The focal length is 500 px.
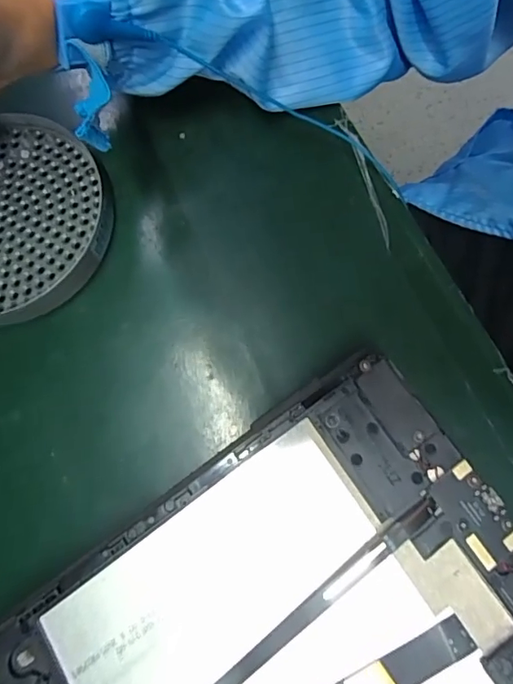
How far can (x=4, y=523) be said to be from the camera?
0.787ft

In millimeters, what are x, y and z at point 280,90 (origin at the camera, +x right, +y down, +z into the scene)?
(14, -143, 261)

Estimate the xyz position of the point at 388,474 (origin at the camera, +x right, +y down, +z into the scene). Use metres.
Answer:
(0.056, 0.052, 0.217)

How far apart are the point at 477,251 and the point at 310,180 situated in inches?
8.13

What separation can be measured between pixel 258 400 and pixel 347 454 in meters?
0.05

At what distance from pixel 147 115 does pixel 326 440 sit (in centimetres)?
21.0

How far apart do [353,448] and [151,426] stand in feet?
0.32

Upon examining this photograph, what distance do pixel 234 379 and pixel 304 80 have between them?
16.7 centimetres

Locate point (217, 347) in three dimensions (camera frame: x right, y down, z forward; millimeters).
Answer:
(-19, -1, 259)

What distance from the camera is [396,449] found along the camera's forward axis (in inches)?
8.66

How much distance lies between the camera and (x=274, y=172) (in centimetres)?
27.0

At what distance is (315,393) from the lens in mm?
228

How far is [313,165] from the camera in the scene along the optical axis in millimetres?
270

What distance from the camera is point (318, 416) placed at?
0.734ft

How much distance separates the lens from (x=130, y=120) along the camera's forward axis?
11.17 inches

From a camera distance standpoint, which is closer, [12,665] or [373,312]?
[12,665]

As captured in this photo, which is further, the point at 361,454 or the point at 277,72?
the point at 277,72

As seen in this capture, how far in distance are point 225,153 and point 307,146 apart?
1.88 inches

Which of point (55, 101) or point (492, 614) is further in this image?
point (55, 101)

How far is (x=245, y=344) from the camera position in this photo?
0.26 m

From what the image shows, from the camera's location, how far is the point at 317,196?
0.877 ft
